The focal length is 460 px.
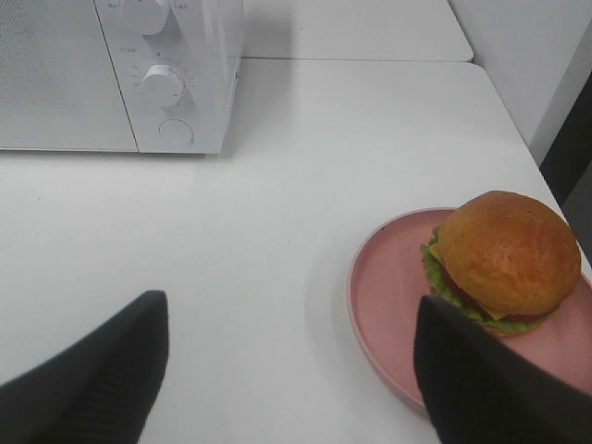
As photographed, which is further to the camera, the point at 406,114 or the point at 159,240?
the point at 406,114

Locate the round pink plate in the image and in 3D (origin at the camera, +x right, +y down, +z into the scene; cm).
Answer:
[388, 306], at (7.7, 8.4, 38.4)

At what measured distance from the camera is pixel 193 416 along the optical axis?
1.080 ft

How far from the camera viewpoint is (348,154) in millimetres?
518

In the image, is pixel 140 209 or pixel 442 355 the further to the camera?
pixel 140 209

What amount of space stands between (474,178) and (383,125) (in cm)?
12.4

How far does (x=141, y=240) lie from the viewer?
0.435 metres

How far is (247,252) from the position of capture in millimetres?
426

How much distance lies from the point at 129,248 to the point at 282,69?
0.339 m

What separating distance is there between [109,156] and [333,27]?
40.6cm

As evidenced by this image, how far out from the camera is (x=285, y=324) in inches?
14.85

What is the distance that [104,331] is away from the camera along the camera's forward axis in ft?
0.315

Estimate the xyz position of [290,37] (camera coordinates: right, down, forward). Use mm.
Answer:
(-8, -254, 704)

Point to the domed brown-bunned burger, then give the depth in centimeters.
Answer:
[504, 254], 31.9 centimeters

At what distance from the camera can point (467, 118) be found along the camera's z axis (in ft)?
1.845

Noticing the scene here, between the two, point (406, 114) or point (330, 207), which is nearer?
point (330, 207)

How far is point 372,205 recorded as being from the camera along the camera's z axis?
46.5 cm

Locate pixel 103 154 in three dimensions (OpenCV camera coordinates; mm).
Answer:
(-215, -57, 519)

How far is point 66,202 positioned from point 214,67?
0.657 feet
